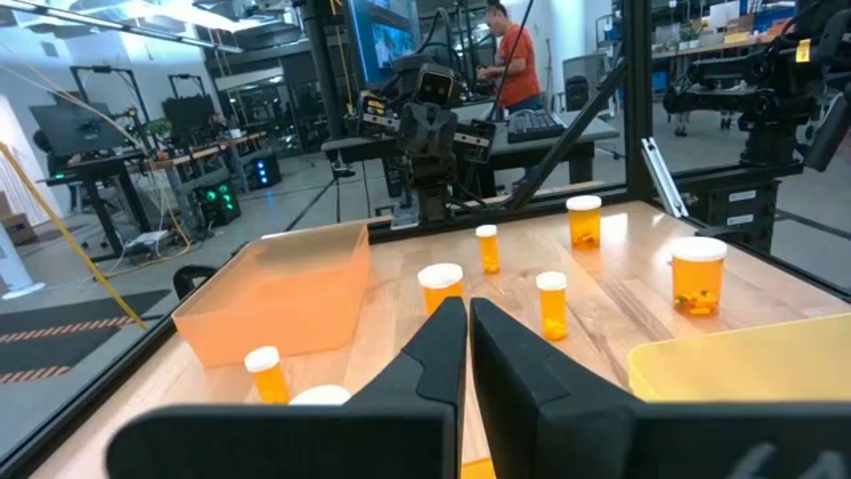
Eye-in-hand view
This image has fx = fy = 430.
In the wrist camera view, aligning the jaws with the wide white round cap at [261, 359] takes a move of 0.145 m to the left and 0.149 m down.
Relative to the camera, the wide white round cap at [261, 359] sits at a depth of 0.344 m.
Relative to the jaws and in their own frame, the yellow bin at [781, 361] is 0.216 m to the right, 0.109 m down and 0.136 m forward.
